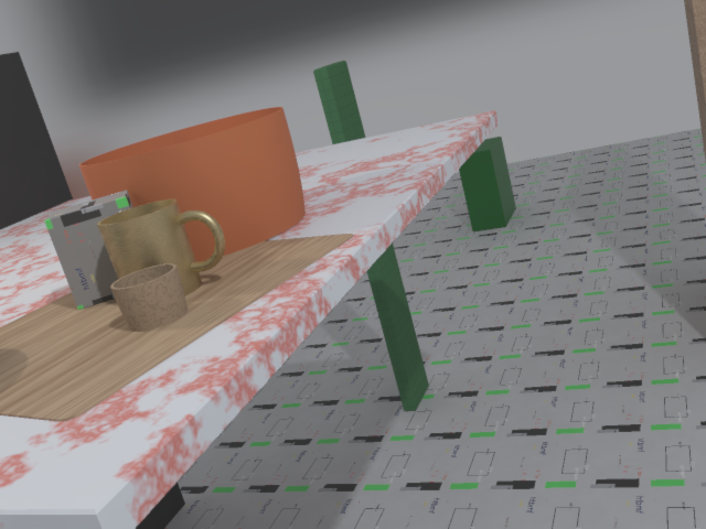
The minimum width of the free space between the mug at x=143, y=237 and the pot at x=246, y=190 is 5.0 cm.
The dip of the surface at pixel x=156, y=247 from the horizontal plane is 89°.
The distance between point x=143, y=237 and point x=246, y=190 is 17.1 cm.
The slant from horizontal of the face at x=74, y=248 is 90°.
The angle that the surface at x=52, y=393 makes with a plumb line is 90°.
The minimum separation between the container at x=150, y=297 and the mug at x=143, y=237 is 1.3 cm.
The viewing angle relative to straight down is 74°.
